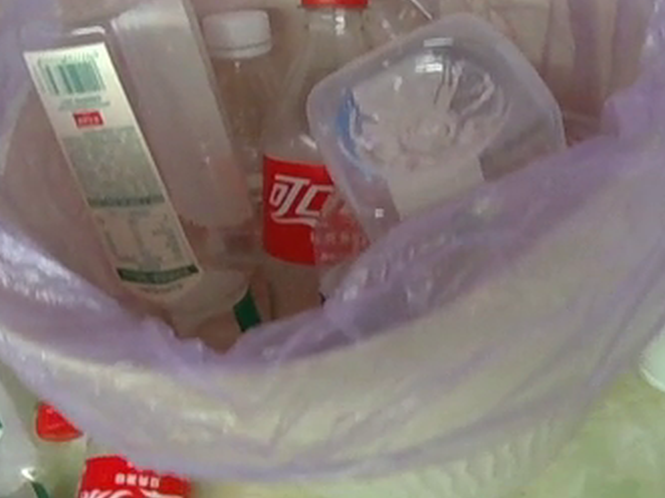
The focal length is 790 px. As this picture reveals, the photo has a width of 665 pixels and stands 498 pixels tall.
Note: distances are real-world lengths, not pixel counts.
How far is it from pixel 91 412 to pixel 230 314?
0.596ft

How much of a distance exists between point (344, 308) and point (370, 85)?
6.9 centimetres

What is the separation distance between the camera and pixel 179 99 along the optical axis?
35.1 cm

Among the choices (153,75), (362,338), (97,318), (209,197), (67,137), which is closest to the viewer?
(362,338)

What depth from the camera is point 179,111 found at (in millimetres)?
354

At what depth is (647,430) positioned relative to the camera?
433 mm

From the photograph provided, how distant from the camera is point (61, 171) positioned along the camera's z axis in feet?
1.130

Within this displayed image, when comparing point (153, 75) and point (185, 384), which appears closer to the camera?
point (185, 384)

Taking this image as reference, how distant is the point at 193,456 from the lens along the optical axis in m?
0.183

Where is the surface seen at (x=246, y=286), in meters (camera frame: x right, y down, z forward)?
(-0.042, 0.018, 0.386)

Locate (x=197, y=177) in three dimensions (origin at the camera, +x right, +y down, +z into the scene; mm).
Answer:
(-64, -34, 379)

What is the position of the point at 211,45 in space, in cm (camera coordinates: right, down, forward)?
(-5.8, -9.9, 38.4)

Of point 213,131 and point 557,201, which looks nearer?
point 557,201

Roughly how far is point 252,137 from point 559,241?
0.237 m

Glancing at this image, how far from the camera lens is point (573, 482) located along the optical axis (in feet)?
1.412

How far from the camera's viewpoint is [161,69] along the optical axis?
0.344m

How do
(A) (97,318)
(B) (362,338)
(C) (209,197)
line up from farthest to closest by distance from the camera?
(C) (209,197) > (A) (97,318) > (B) (362,338)

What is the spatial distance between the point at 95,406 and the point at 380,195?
0.087 metres

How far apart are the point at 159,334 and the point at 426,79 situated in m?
0.095

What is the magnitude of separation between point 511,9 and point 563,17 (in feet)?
0.131

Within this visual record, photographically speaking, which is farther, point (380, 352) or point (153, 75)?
point (153, 75)

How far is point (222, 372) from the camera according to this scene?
177 mm

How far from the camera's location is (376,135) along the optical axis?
20.8 cm
